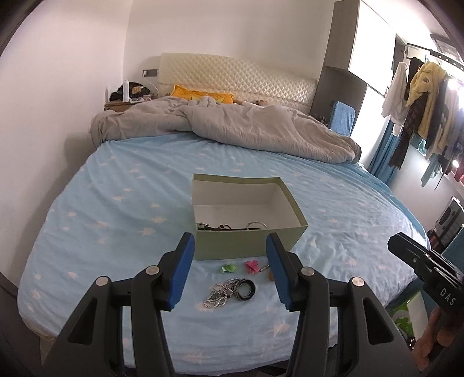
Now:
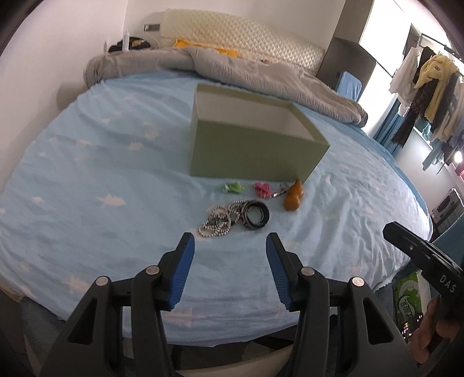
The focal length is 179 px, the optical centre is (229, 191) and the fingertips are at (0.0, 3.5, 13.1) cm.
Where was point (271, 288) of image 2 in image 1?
[255, 338]
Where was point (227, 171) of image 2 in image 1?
[224, 254]
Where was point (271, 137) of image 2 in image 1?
[256, 233]
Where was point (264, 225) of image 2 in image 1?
[251, 297]
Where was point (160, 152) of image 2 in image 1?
[169, 238]
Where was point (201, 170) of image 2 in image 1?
[204, 257]
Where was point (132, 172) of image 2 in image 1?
[150, 258]
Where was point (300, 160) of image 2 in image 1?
[285, 238]
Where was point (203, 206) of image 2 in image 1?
[206, 285]
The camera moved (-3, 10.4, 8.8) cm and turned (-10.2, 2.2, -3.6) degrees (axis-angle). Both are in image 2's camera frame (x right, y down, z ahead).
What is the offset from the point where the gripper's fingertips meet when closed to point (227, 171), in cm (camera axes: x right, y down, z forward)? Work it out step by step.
Same point in image 1: (224, 254)
Lens distortion: too large to triangulate
Depth by eye: about 29.5 cm
Right of the camera = (x - centre x) * depth / focal length = (227 - 229) * 29.5 / 179 = -0.3 cm
Down from the camera = (y - centre y) * depth / focal length = (171 - 191) * 29.5 / 179 = -3.3 cm
Offset = (right, down, depth) - fingertips = (-0.3, -3.3, 29.5) - (0.0, 3.5, 13.1) = (-0.3, -6.8, 16.4) cm
Is that point where the fingertips would close? no
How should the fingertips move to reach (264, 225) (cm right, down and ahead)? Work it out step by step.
Same point in image 1: (251, 297)
Lens distortion: too large to triangulate
Depth by eye: about 24.6 cm
Right of the camera: about 4.9 cm
Down from the camera: about 4.9 cm
Offset = (right, down, depth) - fingertips = (4.9, 4.9, 24.6) - (0.0, 3.5, 13.1) = (4.9, 1.4, 11.5) cm
Is that point where the fingertips would close? no
